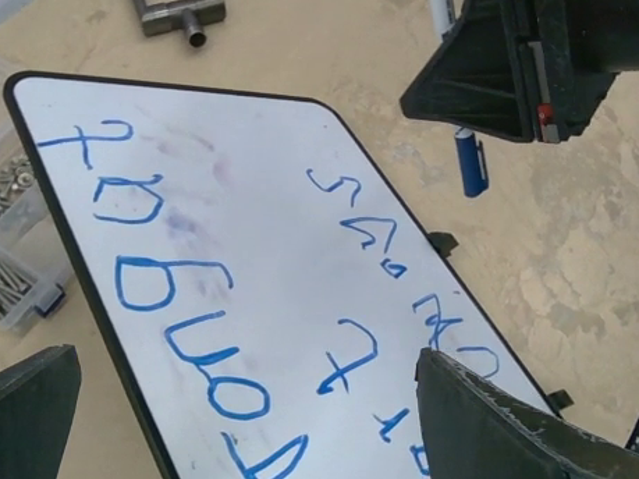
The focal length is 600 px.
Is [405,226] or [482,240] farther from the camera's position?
[482,240]

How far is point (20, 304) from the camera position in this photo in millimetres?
440

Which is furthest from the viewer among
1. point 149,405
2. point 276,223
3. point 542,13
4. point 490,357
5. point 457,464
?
point 490,357

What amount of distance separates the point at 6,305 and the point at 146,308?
226 mm

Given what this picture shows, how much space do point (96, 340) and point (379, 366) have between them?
233 mm

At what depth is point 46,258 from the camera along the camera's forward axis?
48.1cm

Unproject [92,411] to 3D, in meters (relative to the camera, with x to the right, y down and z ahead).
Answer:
(-0.172, 0.130, 0.435)

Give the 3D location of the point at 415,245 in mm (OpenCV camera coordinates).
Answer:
(75, 6, 482)

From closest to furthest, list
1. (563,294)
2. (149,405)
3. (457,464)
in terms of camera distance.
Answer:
(457,464), (149,405), (563,294)

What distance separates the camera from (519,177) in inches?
22.75

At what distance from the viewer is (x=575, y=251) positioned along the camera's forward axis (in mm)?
544

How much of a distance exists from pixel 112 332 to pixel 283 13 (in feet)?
1.553

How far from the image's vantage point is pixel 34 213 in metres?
0.501

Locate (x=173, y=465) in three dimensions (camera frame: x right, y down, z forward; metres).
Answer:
(-0.064, 0.099, 0.253)

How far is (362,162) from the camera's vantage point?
0.528m

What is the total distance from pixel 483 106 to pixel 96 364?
337mm

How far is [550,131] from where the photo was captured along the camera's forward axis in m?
0.266

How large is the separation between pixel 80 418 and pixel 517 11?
389mm

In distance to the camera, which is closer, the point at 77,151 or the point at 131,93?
the point at 77,151

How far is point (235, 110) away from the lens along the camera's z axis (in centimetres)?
46.9

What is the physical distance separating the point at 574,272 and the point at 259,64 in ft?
1.176

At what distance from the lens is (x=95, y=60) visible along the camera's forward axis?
59.6 centimetres
